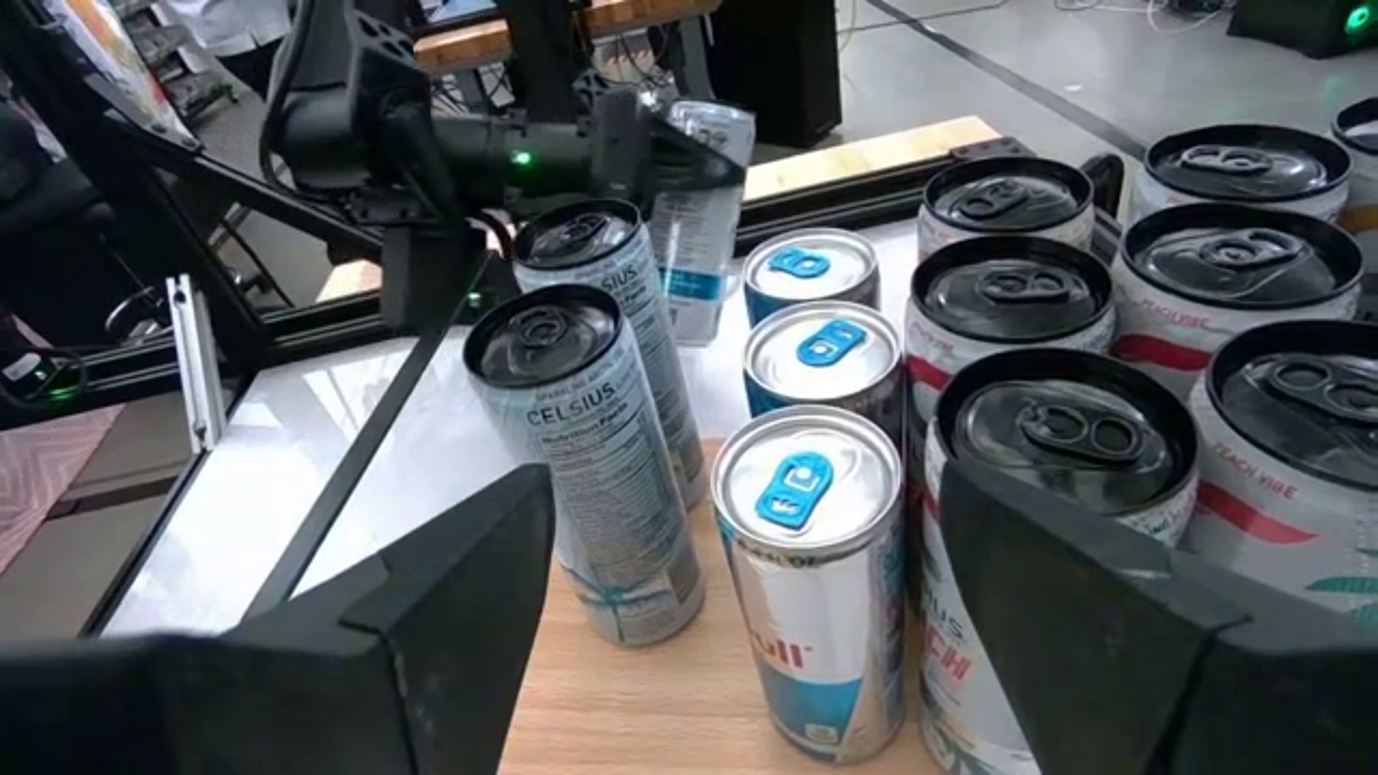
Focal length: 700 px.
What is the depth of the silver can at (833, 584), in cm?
20.6
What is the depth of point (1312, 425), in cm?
14.9
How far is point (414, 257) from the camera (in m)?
0.397
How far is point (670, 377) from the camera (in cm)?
31.0
